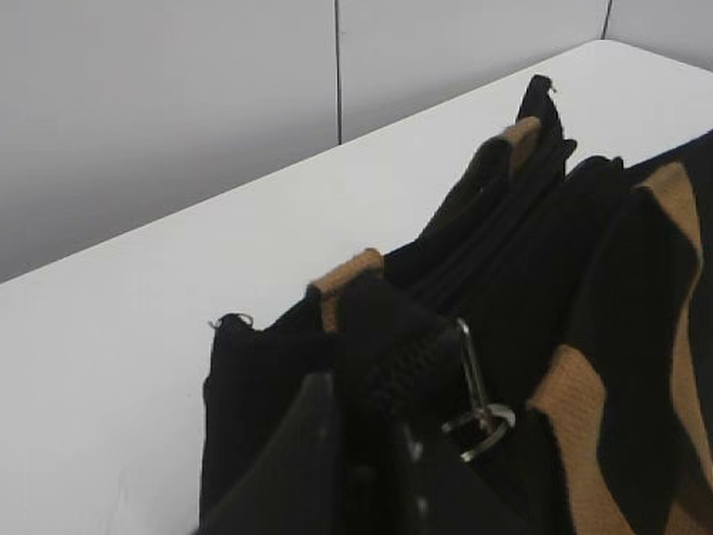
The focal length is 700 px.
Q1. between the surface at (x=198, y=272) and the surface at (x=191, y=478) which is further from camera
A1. The farther one is the surface at (x=198, y=272).

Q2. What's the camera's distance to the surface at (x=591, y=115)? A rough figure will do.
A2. Roughly 70 cm from the viewpoint.

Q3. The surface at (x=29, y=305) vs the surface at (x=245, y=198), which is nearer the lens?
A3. The surface at (x=29, y=305) is nearer the lens.

